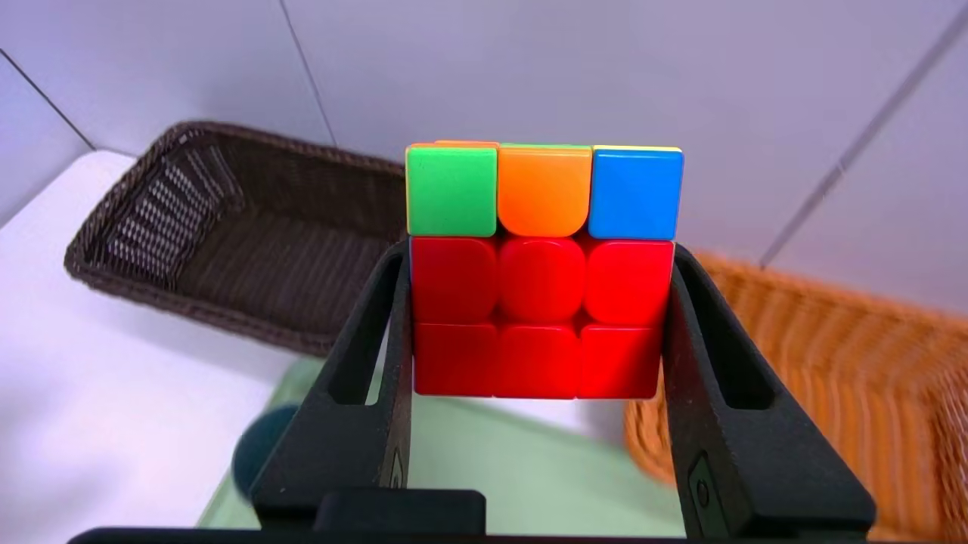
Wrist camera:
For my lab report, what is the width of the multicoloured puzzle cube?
60 millimeters
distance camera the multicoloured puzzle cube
115 millimeters
